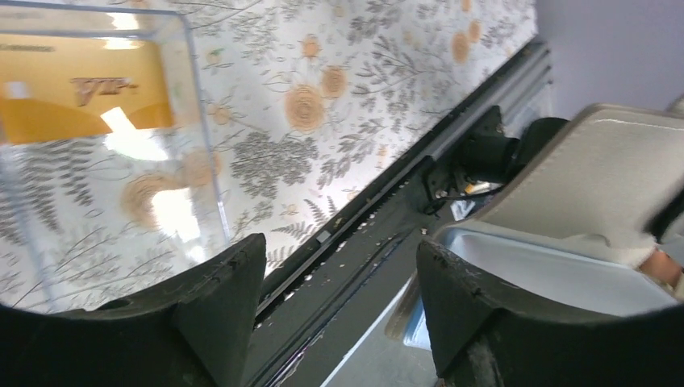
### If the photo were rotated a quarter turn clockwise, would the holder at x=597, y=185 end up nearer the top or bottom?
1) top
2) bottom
2

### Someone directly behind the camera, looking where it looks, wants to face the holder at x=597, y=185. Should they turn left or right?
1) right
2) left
1

